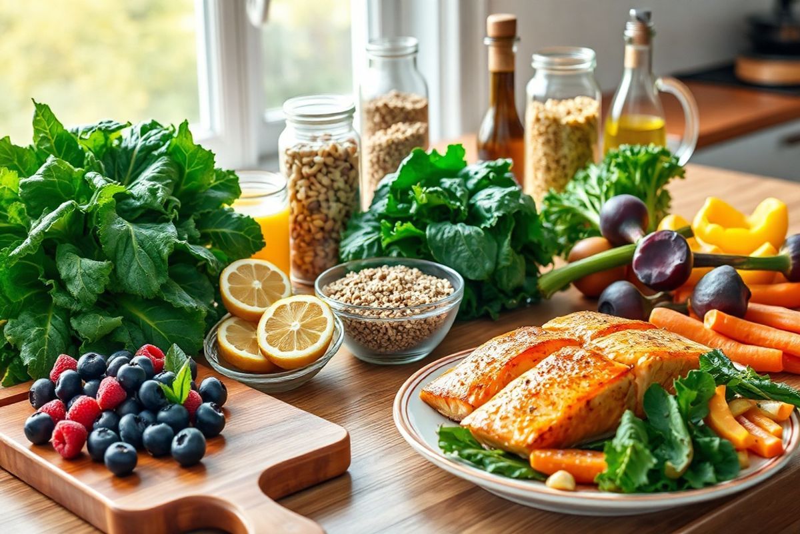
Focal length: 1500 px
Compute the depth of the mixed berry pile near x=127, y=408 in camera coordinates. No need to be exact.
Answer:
Approximately 124 cm.
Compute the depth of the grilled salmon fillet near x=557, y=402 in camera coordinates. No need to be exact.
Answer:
Approximately 122 cm.
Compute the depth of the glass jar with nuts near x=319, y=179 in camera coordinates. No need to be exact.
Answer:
Approximately 158 cm.
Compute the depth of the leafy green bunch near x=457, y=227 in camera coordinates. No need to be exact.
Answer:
Approximately 150 cm.
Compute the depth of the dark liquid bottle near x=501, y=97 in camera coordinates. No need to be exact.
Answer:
Approximately 174 cm.
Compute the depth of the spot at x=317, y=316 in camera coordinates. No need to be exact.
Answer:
Approximately 140 cm.
